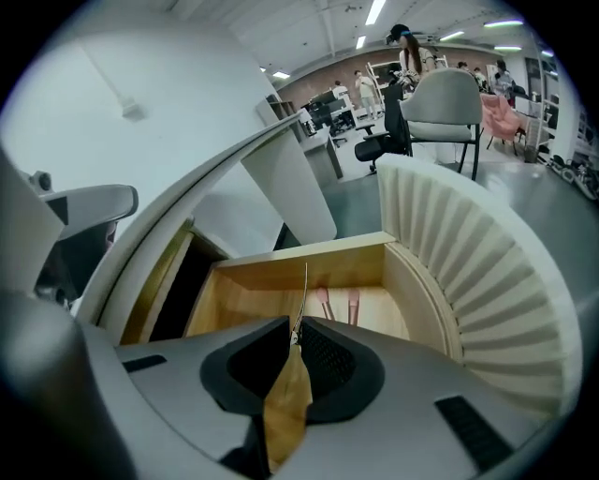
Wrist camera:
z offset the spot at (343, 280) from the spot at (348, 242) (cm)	5.1
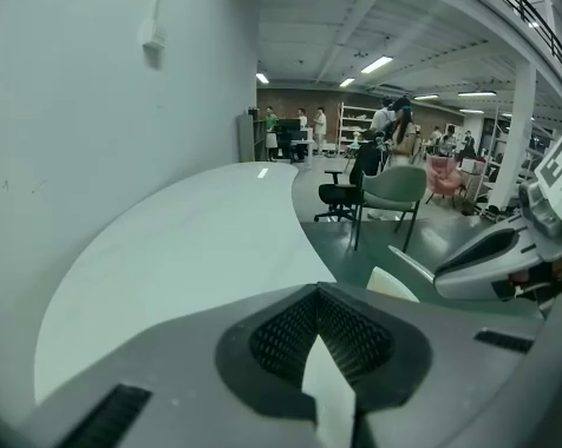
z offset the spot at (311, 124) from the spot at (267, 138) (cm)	234.9
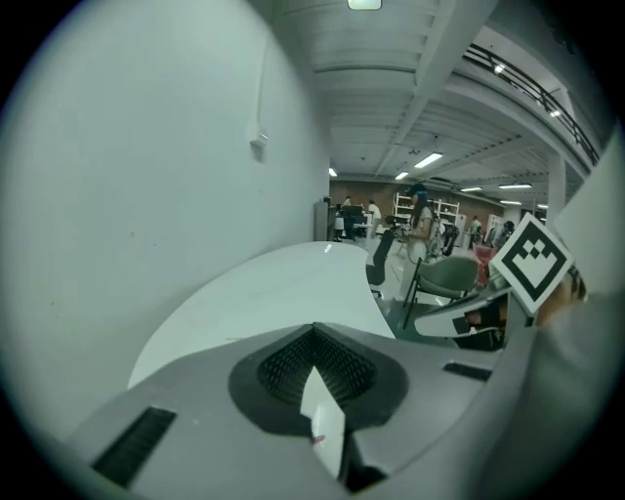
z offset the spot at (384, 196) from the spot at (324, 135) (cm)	255.5
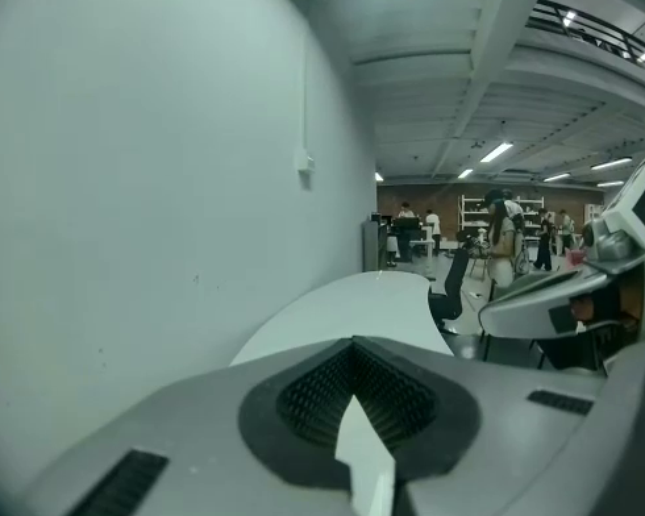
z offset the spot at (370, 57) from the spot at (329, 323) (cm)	62.5
